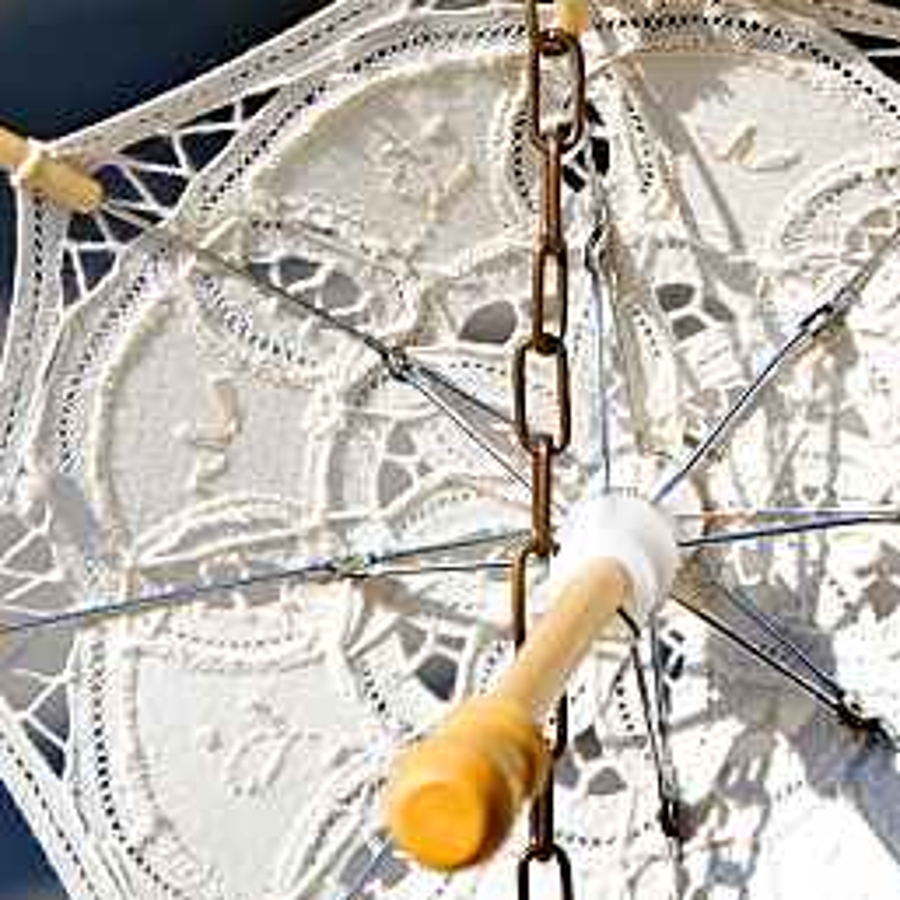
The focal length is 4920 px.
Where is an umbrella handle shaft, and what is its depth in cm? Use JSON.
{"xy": [502, 730], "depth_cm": 81.2}
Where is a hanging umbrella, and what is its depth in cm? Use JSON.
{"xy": [737, 527], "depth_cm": 93.0}
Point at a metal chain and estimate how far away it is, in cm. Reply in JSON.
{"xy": [541, 838], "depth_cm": 88.5}
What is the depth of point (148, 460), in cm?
94.7
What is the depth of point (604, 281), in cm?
94.2
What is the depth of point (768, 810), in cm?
94.8
